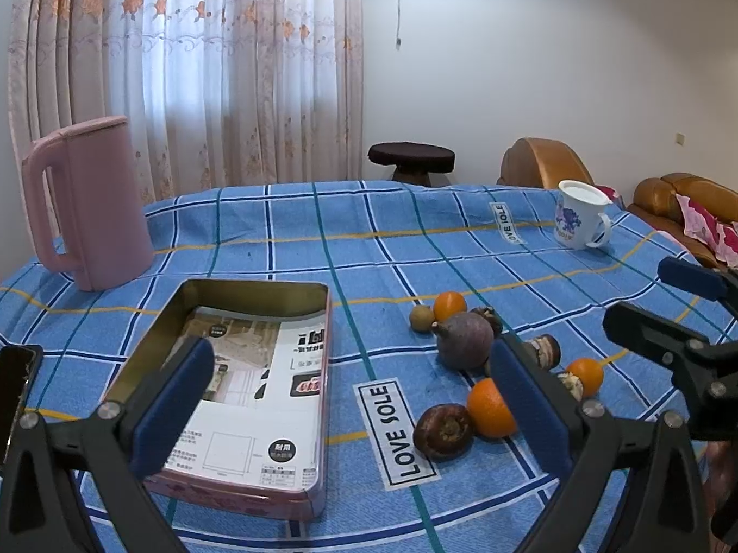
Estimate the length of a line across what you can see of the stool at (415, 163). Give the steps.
Actual size ≈ 57.7 cm
Endpoints: (368, 157), (452, 168)
Size in pixels = sqrt((452 - 368)^2 + (168 - 157)^2) = 85 px
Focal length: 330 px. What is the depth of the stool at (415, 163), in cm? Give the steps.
Distance = focal length * actual size / size in pixels = 330 * 57.7 / 85 = 224.0 cm
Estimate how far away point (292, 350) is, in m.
0.283
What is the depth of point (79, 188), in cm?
29.7
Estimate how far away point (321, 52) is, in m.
1.919
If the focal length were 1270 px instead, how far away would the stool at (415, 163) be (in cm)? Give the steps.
Distance = focal length * actual size / size in pixels = 1270 * 57.7 / 85 = 862.1 cm
